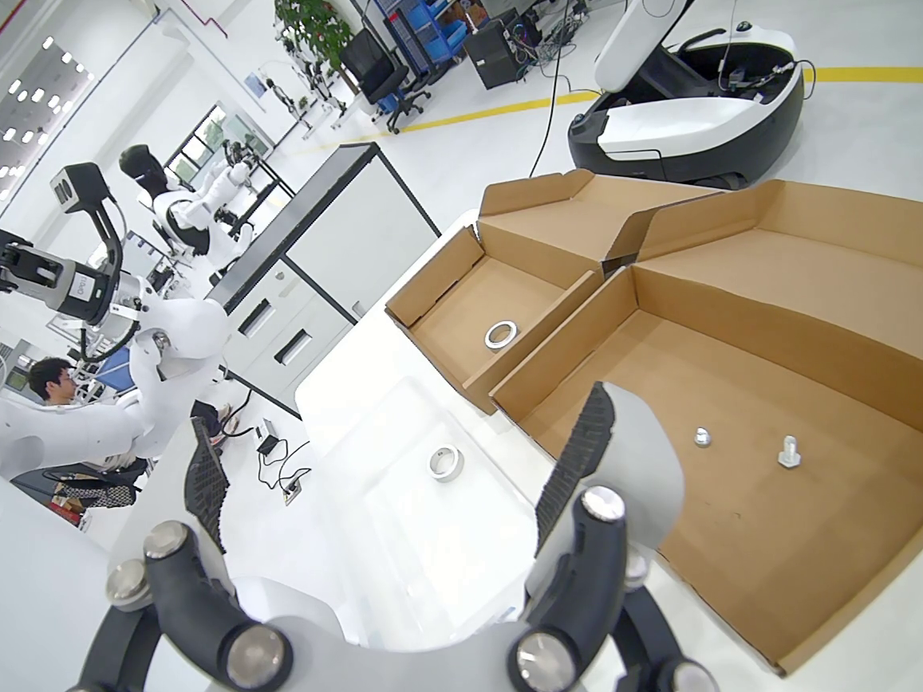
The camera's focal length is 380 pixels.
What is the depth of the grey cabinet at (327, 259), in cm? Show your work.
Actual size ≈ 69.3 cm
Edge pixels: (234, 377), (397, 173)
Size in the image = √((397 - 234)² + (377 - 173)²) = 261 px
Distance = focal length × actual size / size in the image = 380 × 69.3 / 261 = 100.9 cm
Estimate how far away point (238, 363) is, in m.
1.047
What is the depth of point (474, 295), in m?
0.672
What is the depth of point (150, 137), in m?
4.896
